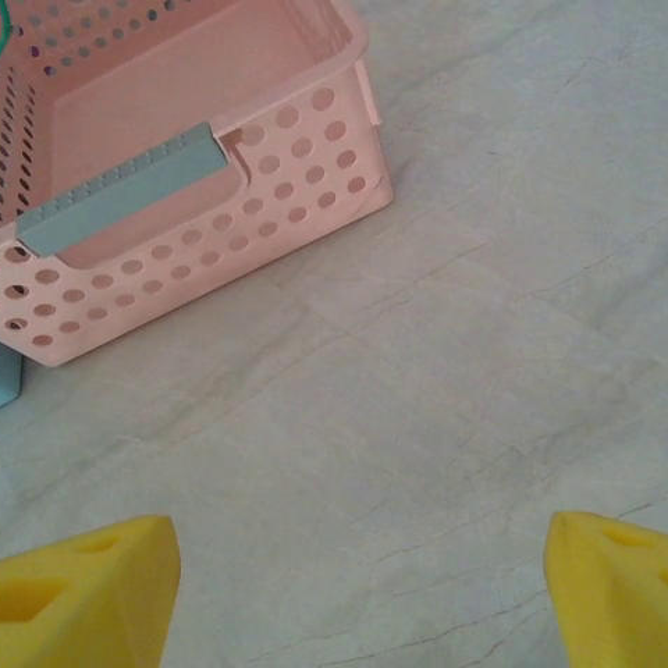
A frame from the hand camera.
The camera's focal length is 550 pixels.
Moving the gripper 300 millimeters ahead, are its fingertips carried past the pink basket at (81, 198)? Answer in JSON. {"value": true}
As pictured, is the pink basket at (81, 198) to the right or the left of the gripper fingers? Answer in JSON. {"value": "left"}
